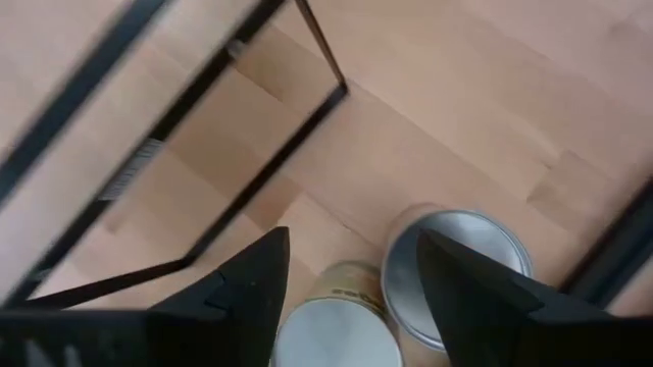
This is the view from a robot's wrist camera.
Need depth of the surface at column 505, row 197 from the camera. (in inches) Number only.

9.5

How far back from the lens is the surface at column 255, row 56 (inches)? Number only.

11.1

The surface at column 255, row 56 to the surface at column 280, row 157, how far (inches)? Number only.

3.6

Compute the depth of the surface at column 468, row 278 in camera coordinates. (in inches) Number only.

2.8

How far is the surface at column 18, row 45 from where the picture was taken (inches)? Number only.

12.9

What's the z-distance of the surface at column 597, row 260 from the camera (inches)? Number only.

8.6

